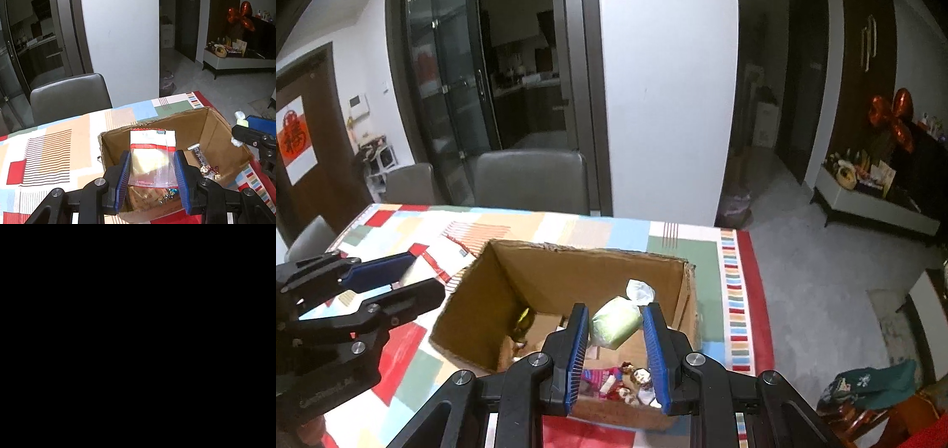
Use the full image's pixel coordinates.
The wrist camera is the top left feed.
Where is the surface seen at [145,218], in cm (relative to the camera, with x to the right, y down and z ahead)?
(0.9, 18.3, 20.8)

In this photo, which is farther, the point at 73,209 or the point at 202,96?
the point at 202,96

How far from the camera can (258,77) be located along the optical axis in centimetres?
213.1

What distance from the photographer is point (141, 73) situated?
135.4 centimetres

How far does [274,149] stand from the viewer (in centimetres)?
8.1

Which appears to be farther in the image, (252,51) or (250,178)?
(252,51)

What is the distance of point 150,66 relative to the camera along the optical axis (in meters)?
1.322

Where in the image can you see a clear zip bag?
(151, 157)

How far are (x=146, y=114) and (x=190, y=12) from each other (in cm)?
269.7

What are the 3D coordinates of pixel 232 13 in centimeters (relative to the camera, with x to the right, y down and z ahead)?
(142.1, -157.0, 158.4)

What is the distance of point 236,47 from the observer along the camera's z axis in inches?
75.35

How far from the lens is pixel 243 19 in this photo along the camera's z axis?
155.5 centimetres

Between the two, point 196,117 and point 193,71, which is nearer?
point 196,117

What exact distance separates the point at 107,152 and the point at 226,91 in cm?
203.1

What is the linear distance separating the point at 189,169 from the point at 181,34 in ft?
10.923

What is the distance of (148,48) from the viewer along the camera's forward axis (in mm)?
1200

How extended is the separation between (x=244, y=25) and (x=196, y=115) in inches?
94.92

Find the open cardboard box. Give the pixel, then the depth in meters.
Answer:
[214, 126], 0.285 meters

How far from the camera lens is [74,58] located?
1233 millimetres

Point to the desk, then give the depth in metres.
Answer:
(33, 157), 0.396 metres
